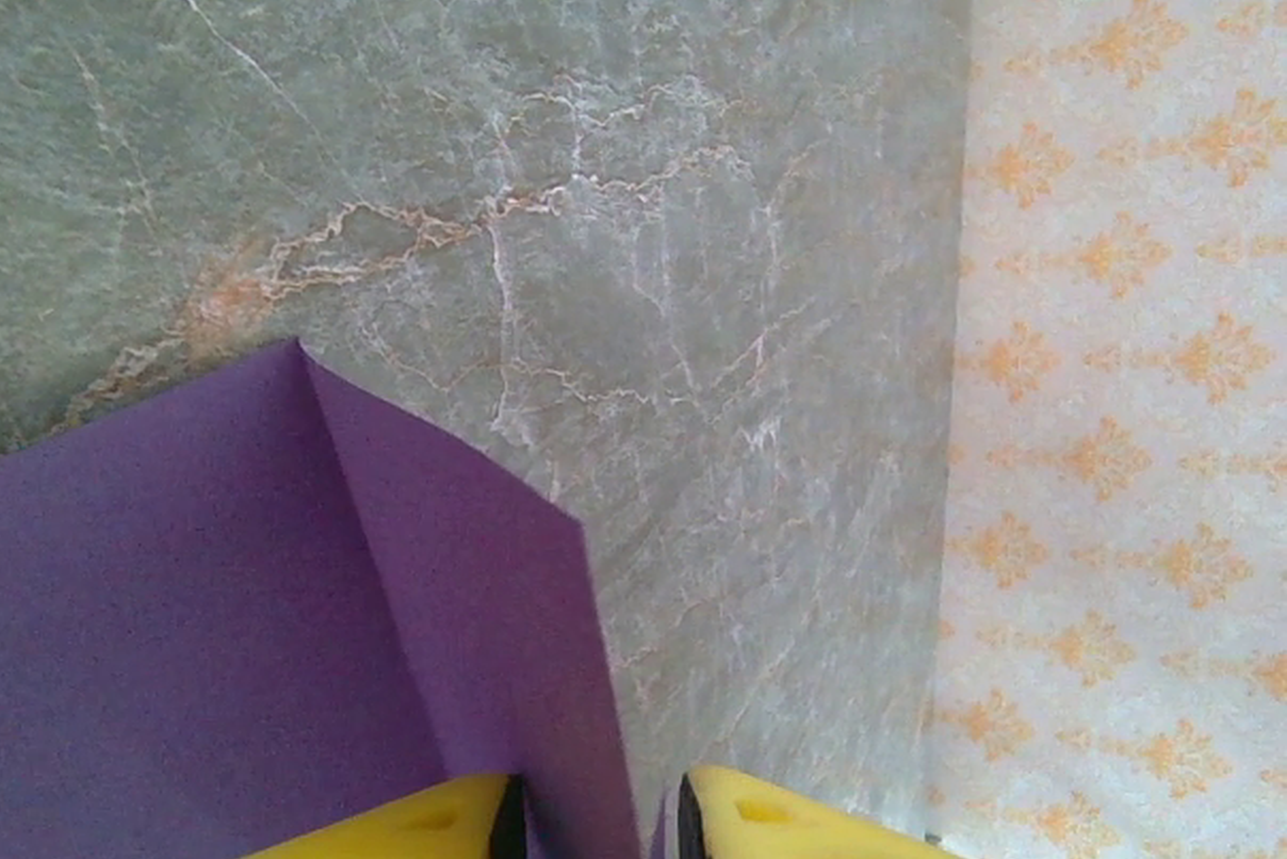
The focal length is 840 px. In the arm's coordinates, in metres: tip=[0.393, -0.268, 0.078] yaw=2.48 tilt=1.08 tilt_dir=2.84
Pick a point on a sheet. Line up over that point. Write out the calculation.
Sheet: pixel (180, 629)
Spot straight below the gripper: (267, 718)
Error right in the image ≈ -0.011 m
Error up in the image ≈ 0.016 m
Image right, in the arm's axes = (cos(yaw), sin(yaw)) = (cos(2.48), sin(2.48)) = (-0.789, 0.614)
Image up, in the arm's axes = (-sin(yaw), cos(yaw)) = (-0.614, -0.789)
Move = error right * image right + error up * image up = -0.011 * (-0.789, 0.614) + 0.016 * (-0.614, -0.789) = (-0.001, -0.019) m
Goal = tip + move = (0.393, -0.268) + (-0.001, -0.019) = (0.392, -0.287) m
Length of the move = sqrt((-0.001)^2 + (-0.019)^2) = 0.019 m
Lined up to begin with (within 0.02 m)? 0.019 < 0.02, so yes
